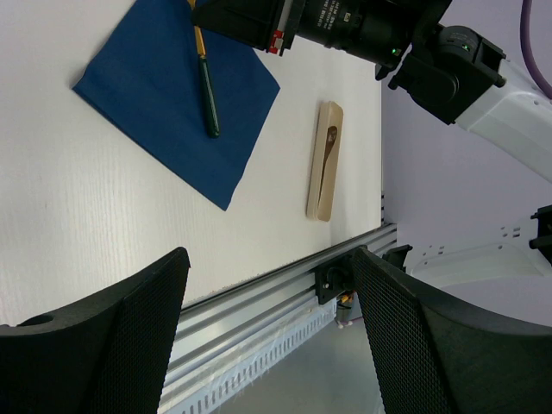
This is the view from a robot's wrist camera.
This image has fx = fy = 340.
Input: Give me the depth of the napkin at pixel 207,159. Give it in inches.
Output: Depth: 15.1 inches.
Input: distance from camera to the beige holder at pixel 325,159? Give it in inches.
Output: Around 22.5 inches.
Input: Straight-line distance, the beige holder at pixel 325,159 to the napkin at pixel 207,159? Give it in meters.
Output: Somewhere around 0.250 meters.
